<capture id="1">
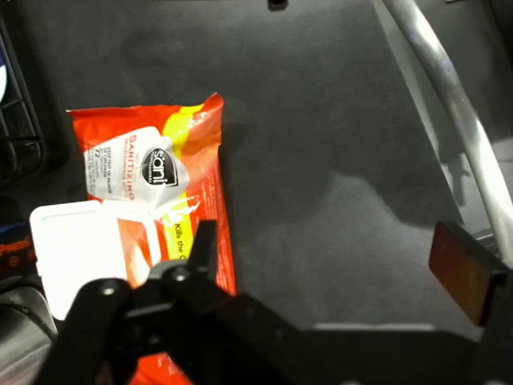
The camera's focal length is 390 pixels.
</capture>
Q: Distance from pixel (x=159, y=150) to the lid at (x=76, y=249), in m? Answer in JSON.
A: {"result_m": 0.118}
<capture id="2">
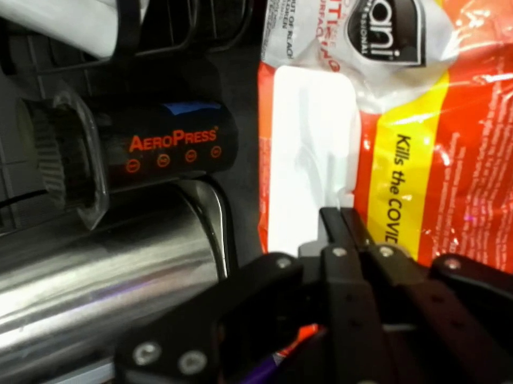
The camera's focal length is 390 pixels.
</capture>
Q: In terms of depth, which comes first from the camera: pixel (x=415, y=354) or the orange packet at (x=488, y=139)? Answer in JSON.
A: {"result": "pixel (x=415, y=354)"}
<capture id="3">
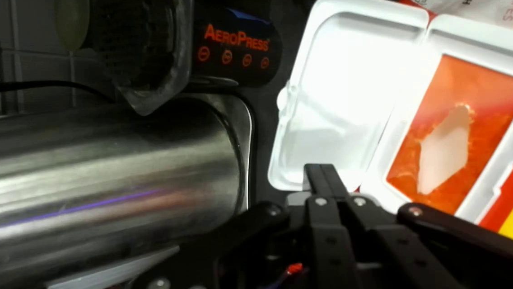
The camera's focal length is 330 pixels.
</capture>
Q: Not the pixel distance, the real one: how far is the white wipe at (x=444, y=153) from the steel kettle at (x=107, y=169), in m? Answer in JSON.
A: {"result_m": 0.217}
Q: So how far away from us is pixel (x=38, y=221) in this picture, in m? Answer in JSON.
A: {"result_m": 0.211}
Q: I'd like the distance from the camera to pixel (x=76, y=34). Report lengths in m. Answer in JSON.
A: {"result_m": 0.258}
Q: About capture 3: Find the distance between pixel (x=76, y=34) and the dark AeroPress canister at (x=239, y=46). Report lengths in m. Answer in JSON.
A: {"result_m": 0.125}
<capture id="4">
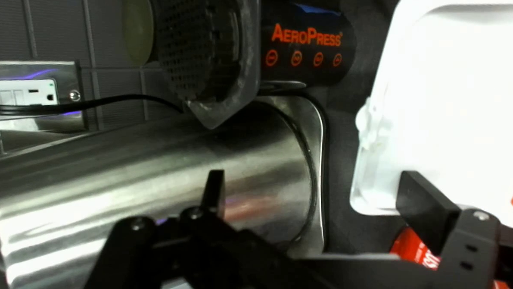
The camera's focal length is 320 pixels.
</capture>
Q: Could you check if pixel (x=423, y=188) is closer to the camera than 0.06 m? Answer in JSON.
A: {"result": false}
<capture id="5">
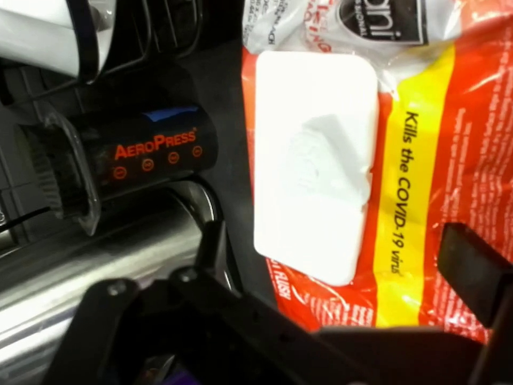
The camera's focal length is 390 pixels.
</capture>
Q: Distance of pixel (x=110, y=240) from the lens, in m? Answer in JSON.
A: {"result_m": 0.349}
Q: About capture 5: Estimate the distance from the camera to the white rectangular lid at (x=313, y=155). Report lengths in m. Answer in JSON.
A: {"result_m": 0.176}
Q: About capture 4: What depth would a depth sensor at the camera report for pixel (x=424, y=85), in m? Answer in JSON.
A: {"result_m": 0.145}
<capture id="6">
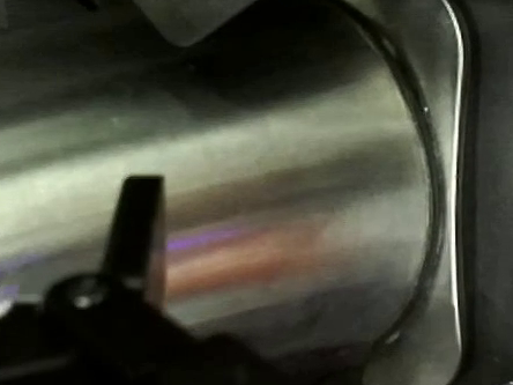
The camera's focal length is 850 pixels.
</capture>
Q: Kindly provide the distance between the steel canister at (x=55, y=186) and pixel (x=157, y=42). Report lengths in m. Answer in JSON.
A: {"result_m": 0.058}
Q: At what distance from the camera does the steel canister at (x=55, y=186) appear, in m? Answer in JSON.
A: {"result_m": 0.234}
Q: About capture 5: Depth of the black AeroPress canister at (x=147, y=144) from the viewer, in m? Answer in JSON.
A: {"result_m": 0.309}
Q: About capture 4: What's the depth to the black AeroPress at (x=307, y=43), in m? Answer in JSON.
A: {"result_m": 0.215}
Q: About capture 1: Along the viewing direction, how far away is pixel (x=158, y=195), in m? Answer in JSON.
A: {"result_m": 0.321}
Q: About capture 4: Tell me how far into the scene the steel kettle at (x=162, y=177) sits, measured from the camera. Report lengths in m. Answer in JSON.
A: {"result_m": 0.221}
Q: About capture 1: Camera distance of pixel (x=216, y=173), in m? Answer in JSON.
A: {"result_m": 0.348}
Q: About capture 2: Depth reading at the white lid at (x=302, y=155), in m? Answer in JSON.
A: {"result_m": 0.188}
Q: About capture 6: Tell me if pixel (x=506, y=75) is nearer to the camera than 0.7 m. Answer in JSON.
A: {"result": true}
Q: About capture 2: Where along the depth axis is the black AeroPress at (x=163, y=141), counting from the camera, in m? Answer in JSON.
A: {"result_m": 0.285}
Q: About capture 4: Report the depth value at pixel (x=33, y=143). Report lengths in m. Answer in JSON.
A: {"result_m": 0.218}
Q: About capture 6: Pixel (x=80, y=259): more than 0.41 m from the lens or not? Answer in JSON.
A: {"result": false}
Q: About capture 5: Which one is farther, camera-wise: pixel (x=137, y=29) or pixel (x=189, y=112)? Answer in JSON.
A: {"result": "pixel (x=189, y=112)"}
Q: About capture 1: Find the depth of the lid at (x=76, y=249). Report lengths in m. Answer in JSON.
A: {"result_m": 0.343}
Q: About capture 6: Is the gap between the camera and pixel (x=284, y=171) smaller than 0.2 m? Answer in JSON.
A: {"result": false}
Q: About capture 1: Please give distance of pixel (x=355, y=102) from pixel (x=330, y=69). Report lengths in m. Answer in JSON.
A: {"result_m": 0.036}
